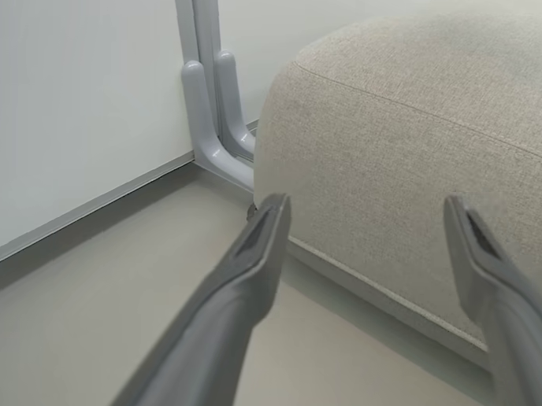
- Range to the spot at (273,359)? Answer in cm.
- Around 51.9 centimeters.
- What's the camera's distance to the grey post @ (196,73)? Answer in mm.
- It's 691 millimeters away.
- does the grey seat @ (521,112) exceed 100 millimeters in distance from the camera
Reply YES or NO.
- YES.
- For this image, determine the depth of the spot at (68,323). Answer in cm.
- The camera is 58.2 centimeters from the spot at (68,323).
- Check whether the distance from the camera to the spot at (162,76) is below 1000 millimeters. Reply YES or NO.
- YES.
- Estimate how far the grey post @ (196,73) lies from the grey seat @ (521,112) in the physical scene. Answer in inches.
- Straight line: 20.9 inches.
